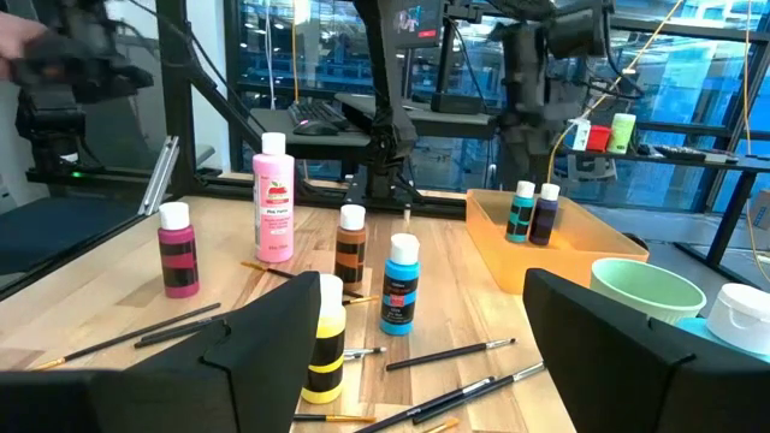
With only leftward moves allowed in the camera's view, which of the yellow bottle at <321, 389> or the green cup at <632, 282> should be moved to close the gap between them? the green cup
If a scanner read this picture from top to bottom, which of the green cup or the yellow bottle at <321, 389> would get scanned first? the green cup
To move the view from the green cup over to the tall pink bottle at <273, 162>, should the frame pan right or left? left
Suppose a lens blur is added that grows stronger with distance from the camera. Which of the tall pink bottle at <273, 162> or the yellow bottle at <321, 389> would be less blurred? the yellow bottle
